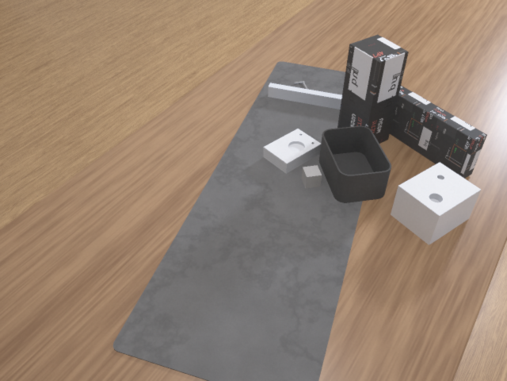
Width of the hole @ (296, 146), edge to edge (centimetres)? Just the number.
2.6
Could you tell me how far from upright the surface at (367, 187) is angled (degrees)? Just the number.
0
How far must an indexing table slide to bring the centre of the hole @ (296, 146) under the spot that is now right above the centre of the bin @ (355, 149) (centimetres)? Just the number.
9.4
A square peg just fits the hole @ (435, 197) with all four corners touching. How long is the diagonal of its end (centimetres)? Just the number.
1.8
